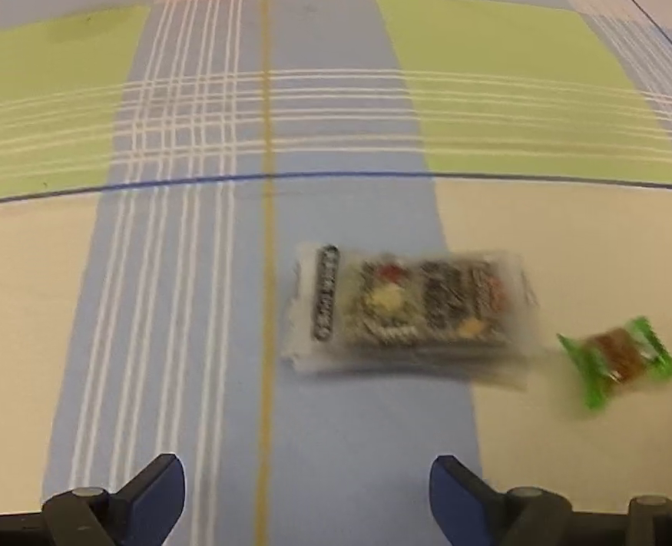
Q: In the actual world, the small green-wrapped candy at (x=618, y=359) is how far from point (x=289, y=493)? Report lengths in cm.
A: 12.3
Q: How far into the scene is point (x=359, y=181), counting from the camera? Report lengths in cm.
A: 24.8
